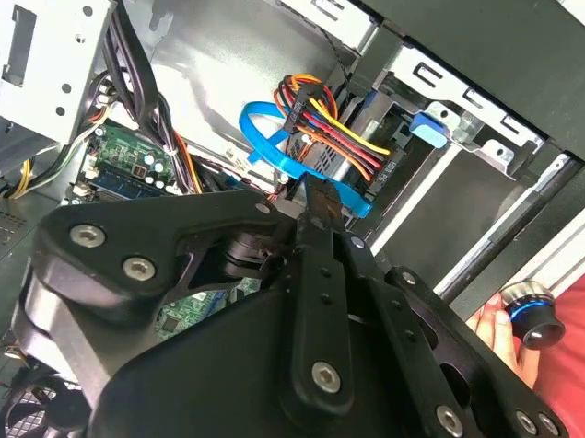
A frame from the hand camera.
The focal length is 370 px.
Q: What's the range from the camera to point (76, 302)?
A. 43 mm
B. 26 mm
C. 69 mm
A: C.
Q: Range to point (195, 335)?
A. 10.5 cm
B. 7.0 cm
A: B.
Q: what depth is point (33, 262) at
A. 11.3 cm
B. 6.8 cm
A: B.
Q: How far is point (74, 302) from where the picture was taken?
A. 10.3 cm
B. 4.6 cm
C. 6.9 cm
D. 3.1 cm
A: C.
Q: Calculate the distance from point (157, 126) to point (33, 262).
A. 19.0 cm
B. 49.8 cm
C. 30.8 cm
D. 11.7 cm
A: A.
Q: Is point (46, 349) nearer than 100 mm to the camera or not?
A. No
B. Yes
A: B.
